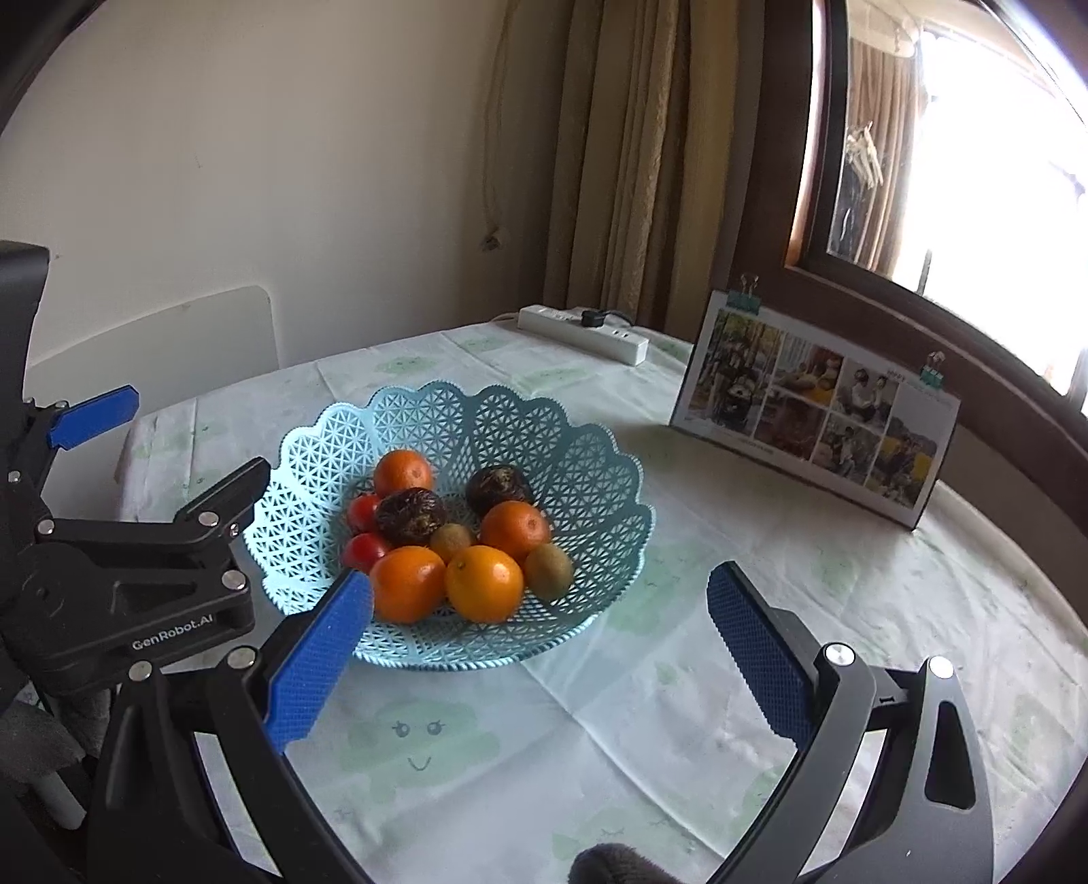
Given the dark purple-brown wrinkled fruit at <406, 517>, is the white power strip down or up from it in the picture?
=> up
For the dark purple-brown wrinkled fruit at <406, 517> to reach the location of the clipped photo board at <772, 388>, what distances along the camera's left/right, up/down and forward/back are needed? Use centimeters.
=> 28.6 right; 9.2 up; 13.6 forward
Depth relative to the camera, the clipped photo board at <772, 388> vs the kiwi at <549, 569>: closer or farther?
=> farther
To bring the kiwi to the clipped photo board at <772, 388>, should the robot move it toward the left or the right side of the image?
=> right
Relative to where the white power strip is, is the dark purple-brown wrinkled fruit at <406, 517> farther from the lens or closer to it?
=> closer
I need the dark purple-brown wrinkled fruit at <406, 517> at the light blue lattice basket at <587, 486>. Do I move it left or right in the picture?
=> right
